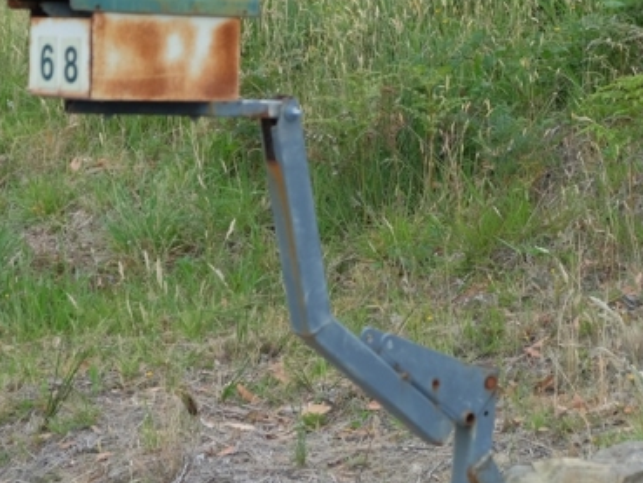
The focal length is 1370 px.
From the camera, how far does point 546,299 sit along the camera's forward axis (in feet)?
20.9

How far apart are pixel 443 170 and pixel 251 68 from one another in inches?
67.2

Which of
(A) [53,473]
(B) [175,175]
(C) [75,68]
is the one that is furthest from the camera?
(B) [175,175]

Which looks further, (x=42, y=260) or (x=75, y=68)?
(x=42, y=260)

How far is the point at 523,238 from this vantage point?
6779 mm

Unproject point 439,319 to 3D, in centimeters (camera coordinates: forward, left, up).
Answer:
(638, -55, -36)

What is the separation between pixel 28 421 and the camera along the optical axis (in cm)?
595

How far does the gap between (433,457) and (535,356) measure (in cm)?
99

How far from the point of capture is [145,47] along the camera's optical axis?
2.87 metres

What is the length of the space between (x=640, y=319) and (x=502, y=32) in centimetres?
273

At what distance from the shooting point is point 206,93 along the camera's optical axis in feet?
9.68

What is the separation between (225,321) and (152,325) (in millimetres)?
354

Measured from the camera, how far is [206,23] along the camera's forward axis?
2957mm

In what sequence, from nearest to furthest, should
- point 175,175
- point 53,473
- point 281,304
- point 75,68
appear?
point 75,68 < point 53,473 < point 281,304 < point 175,175

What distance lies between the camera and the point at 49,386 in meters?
6.15

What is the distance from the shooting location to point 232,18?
118 inches

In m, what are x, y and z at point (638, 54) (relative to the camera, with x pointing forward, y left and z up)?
(7.79, -1.84, 1.08)

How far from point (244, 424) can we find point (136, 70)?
306 centimetres

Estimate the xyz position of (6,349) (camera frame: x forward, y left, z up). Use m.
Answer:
(6.70, 1.51, -0.51)

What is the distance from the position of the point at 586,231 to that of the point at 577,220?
0.23 feet

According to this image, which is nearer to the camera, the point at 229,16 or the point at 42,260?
the point at 229,16

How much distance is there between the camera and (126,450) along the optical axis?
5.47 meters

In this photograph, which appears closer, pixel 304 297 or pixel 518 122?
pixel 304 297
